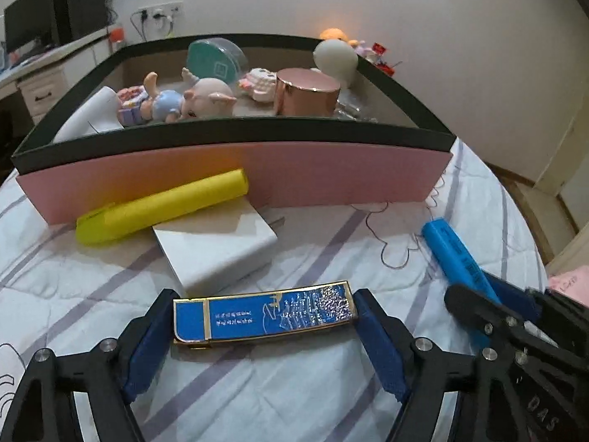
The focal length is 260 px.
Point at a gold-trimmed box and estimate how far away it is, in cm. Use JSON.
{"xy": [263, 316], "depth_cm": 9.9}
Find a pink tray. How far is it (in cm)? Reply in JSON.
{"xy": [311, 175], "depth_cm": 13.4}
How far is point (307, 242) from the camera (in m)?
0.138
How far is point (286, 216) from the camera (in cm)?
14.8
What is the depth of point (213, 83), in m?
0.164
